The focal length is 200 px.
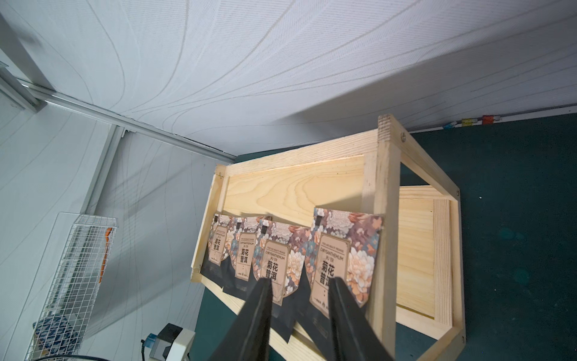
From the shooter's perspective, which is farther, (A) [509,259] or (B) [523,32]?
(A) [509,259]

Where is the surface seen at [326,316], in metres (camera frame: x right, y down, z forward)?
(0.026, 0.099, 0.154)

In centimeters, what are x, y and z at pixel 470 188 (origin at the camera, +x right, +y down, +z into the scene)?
(24.7, 1.4, 28.0)

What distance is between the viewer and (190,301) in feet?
2.591

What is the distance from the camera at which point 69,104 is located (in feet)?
1.903

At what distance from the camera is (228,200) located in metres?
0.330

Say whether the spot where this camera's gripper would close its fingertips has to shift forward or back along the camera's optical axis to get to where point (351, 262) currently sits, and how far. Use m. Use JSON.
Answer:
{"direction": "forward", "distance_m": 0.050}

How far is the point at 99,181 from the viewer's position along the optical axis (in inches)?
25.00

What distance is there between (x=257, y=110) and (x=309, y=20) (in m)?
0.231

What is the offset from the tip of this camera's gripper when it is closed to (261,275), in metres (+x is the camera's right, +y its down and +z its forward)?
(-0.034, 0.049, 0.124)

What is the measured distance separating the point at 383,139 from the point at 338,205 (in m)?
0.063

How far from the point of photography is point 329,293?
90 mm

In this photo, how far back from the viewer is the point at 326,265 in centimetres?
16.3

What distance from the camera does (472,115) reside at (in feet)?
0.977

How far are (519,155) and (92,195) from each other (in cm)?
98.1

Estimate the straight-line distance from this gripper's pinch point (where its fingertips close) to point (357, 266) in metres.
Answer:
0.063

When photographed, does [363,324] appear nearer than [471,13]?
Yes

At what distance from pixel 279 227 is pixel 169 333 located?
0.237 meters

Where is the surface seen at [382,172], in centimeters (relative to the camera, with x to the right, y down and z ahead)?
(6.0, -0.3, 13.6)

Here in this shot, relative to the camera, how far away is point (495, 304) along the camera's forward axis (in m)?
0.236

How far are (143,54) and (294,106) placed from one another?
10.22 inches

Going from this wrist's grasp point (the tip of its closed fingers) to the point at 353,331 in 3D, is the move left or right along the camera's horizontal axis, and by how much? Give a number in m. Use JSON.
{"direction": "right", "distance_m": 0.019}

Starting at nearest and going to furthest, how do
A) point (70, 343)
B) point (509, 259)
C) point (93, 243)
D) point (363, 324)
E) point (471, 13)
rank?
1. point (363, 324)
2. point (471, 13)
3. point (509, 259)
4. point (70, 343)
5. point (93, 243)

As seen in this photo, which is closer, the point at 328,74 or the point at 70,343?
the point at 328,74

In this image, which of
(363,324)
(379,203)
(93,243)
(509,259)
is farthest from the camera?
(93,243)

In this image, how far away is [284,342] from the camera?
0.572 ft

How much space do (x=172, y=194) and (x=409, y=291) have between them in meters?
0.782
